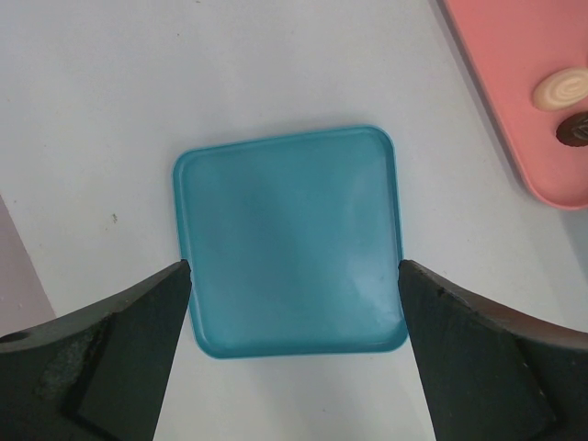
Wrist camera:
Work out how far the square teal lid is from the camera's viewpoint.
(a) 30.1 centimetres
(b) 17.6 centimetres
(c) 51.5 centimetres
a

Can you estimate how wide the square teal lid actually is?
(a) 18.7 centimetres
(b) 10.9 centimetres
(c) 6.4 centimetres
a

Checking: how far is the pink tray from my camera right now?
(a) 7.1 centimetres
(b) 13.6 centimetres
(c) 26.0 centimetres
(d) 3.7 centimetres
c

